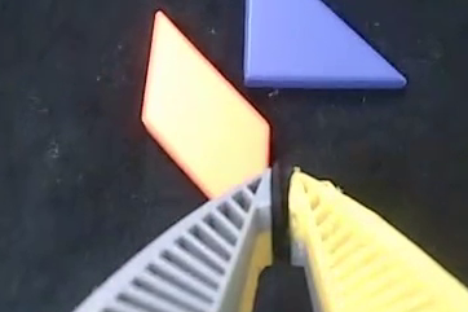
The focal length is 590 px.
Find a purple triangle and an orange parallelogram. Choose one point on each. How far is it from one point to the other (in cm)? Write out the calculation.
Purple triangle: at (299, 36), depth: about 18.3 cm
Orange parallelogram: at (202, 108), depth: about 17.1 cm
Offset in the image plane: about 3.5 cm
Depth offset = 18.3 - 17.1 = 1.2 cm
Straight-line distance = sqrt(offset in the image plane^2 + depth offset^2) = sqrt(3.5^2 + 1.2^2) = 3.7 cm
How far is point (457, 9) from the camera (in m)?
0.196
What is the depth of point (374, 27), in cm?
19.2
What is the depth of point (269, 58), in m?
0.180
